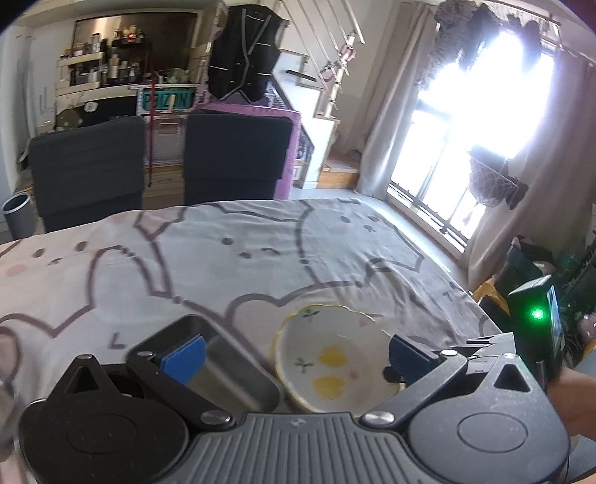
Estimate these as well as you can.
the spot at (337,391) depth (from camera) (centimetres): 29.6
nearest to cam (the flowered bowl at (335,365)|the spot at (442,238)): flowered bowl at (335,365)
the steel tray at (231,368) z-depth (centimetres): 27.8
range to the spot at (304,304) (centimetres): 39.6
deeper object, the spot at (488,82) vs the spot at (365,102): spot at (365,102)
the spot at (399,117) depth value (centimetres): 231.2
